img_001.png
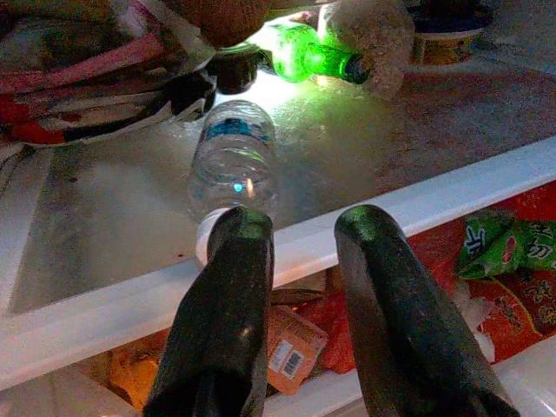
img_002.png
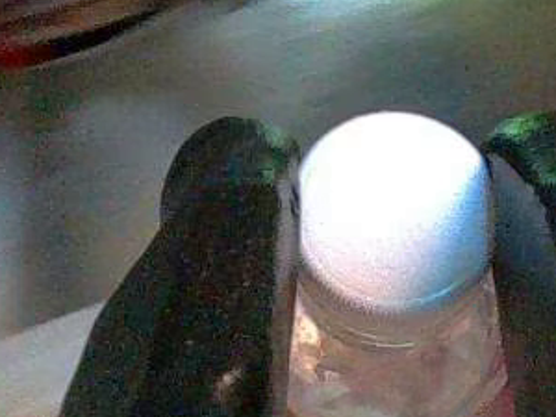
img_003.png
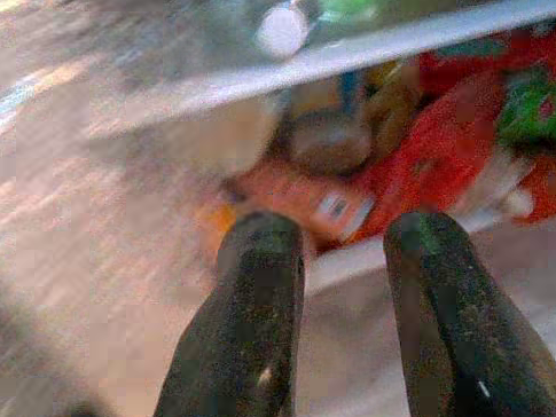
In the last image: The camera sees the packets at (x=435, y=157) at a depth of 46.6 centimeters.
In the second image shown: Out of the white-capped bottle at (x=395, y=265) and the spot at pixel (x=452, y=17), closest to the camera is the white-capped bottle at (x=395, y=265).
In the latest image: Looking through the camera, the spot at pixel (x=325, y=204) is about 48.3 centimeters away.
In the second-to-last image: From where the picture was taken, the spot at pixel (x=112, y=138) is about 37.8 centimeters away.
